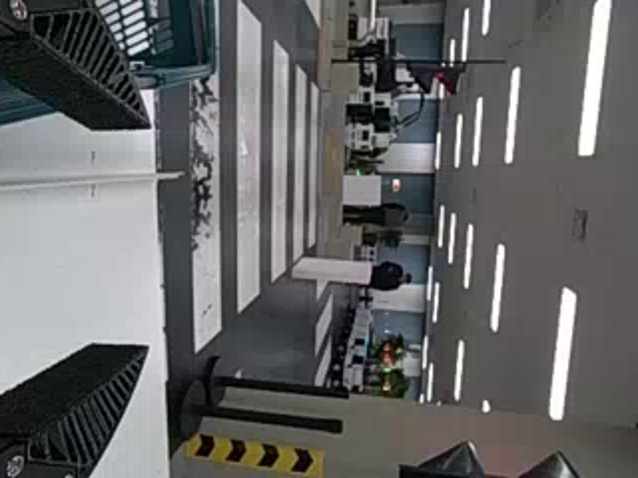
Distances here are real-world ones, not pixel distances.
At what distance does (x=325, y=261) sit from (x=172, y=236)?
327.6 centimetres

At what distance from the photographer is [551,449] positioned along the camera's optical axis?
8.264 ft

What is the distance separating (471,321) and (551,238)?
377.3 cm

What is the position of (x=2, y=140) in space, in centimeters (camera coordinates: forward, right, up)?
(38.6, -29.4, 9.2)

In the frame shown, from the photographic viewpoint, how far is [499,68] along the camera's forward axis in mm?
6748

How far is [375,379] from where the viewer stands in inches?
400.63

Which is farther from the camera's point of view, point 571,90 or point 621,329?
point 571,90

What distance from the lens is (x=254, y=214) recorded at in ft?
11.59

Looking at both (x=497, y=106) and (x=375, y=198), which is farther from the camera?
(x=375, y=198)

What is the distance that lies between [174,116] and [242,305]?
1654 millimetres

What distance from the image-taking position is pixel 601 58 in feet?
11.46

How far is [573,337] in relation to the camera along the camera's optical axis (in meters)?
3.76

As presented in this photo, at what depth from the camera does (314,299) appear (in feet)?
22.06

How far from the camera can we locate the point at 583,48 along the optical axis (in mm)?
3883

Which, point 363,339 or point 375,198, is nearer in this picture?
point 375,198

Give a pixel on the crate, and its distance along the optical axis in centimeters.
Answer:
[178,74], 36.2 centimeters

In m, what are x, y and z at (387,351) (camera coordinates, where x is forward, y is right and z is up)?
(10.452, 1.633, -2.705)

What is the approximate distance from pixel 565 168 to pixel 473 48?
557.3 centimetres
